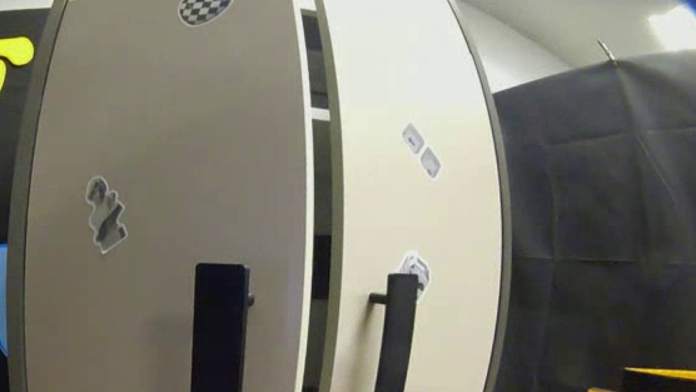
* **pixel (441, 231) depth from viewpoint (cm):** 33
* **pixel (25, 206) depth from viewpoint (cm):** 29
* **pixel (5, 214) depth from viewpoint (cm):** 62
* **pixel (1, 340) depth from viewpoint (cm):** 54
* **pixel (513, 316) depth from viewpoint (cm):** 110
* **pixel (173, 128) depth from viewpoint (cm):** 28
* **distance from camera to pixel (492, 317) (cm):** 41
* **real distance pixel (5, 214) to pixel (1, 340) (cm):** 32
